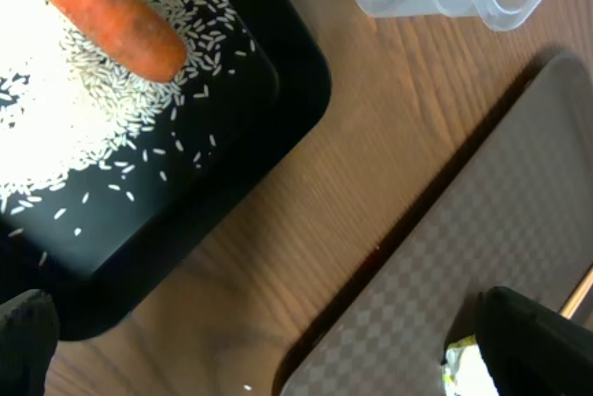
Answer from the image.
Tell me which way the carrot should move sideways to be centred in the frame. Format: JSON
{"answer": "right"}
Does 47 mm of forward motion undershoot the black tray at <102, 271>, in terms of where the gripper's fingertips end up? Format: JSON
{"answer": true}
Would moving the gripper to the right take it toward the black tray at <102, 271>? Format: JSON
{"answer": false}
